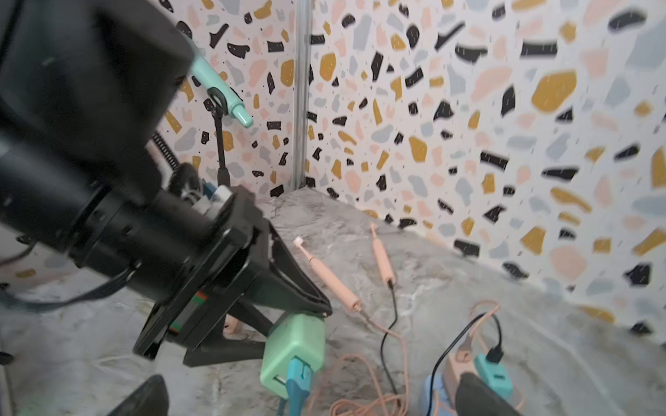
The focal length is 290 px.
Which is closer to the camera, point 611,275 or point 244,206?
point 244,206

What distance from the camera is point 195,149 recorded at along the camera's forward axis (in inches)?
26.74

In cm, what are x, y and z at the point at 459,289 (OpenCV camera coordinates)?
(23.8, 14.6, 56.6)

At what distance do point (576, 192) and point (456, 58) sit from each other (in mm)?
319

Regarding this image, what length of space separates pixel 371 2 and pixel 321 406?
744 mm

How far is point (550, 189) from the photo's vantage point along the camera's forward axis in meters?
0.574

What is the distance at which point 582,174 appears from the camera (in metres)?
0.540

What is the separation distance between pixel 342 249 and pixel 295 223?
0.148m

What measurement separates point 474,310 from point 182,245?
0.513 meters

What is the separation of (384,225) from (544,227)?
32.4cm

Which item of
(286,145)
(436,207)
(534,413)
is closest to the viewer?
(534,413)

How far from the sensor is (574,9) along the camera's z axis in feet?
1.643

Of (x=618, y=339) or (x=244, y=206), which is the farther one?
(x=618, y=339)

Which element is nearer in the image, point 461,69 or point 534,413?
point 534,413

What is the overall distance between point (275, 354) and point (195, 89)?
0.632 meters

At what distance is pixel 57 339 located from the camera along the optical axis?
1.237ft

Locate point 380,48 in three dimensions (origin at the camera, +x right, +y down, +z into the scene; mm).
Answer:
(107, -340, 700)

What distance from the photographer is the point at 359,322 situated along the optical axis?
0.465 metres

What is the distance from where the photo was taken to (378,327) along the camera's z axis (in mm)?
460

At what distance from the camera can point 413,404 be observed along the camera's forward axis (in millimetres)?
361

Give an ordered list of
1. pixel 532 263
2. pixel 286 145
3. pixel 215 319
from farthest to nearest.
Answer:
pixel 286 145, pixel 532 263, pixel 215 319

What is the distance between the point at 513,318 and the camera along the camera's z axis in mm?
513

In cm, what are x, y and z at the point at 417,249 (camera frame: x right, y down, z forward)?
(19.0, 8.9, 67.4)
